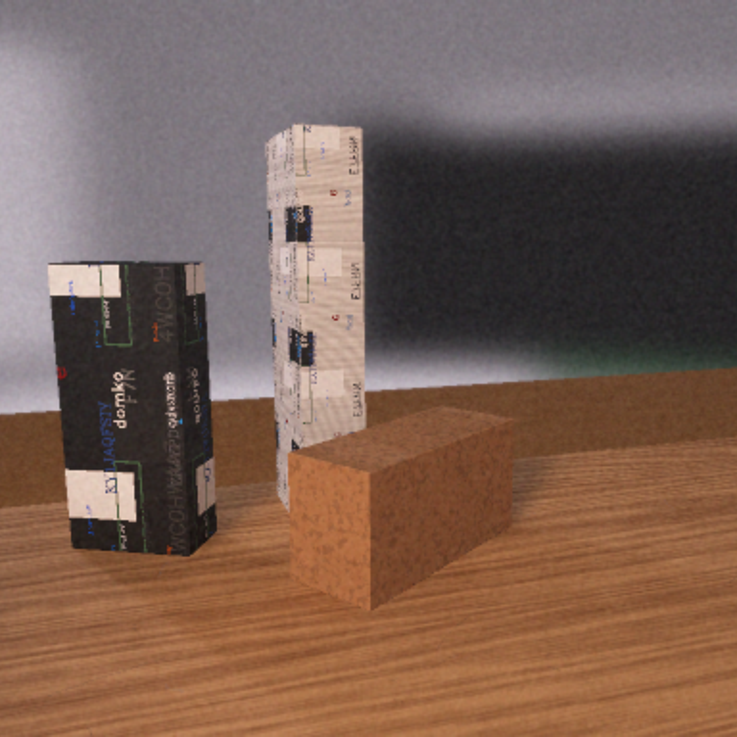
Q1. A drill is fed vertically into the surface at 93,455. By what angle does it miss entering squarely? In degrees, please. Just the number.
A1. 90

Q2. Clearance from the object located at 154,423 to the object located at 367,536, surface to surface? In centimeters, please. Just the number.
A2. 7

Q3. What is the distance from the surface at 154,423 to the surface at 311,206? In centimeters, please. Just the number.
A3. 16

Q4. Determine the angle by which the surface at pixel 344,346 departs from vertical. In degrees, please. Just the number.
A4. 0

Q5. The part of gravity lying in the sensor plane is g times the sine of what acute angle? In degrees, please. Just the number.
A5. 80

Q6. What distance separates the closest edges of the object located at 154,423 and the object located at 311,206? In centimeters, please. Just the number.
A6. 5

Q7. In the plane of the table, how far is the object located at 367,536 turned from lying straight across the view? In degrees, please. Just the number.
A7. 49

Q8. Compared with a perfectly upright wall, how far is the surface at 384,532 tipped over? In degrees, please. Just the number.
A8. 0

